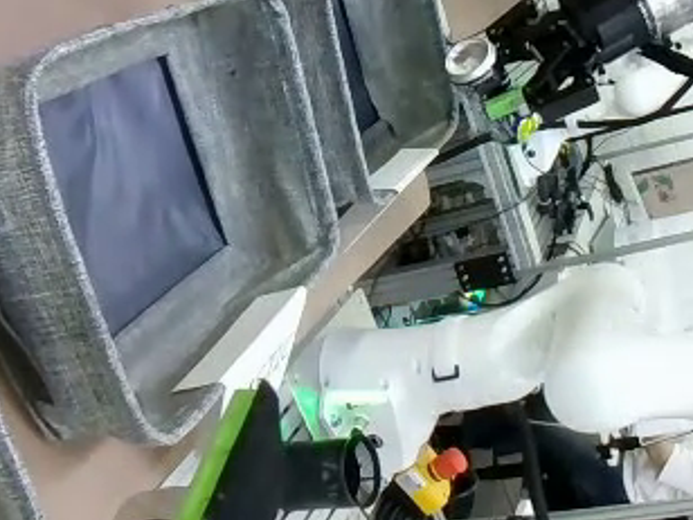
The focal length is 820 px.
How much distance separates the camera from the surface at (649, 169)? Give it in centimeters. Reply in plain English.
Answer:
From the viewpoint of this photo, the surface at (649, 169) is 251.9 cm away.
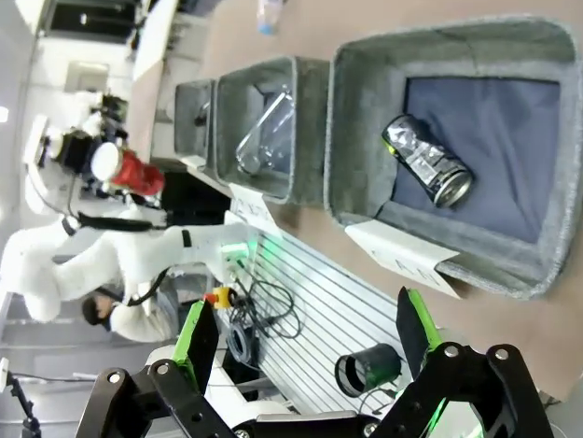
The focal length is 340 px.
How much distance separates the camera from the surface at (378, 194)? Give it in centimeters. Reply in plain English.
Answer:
From the viewpoint of this photo, the surface at (378, 194) is 44.1 cm away.
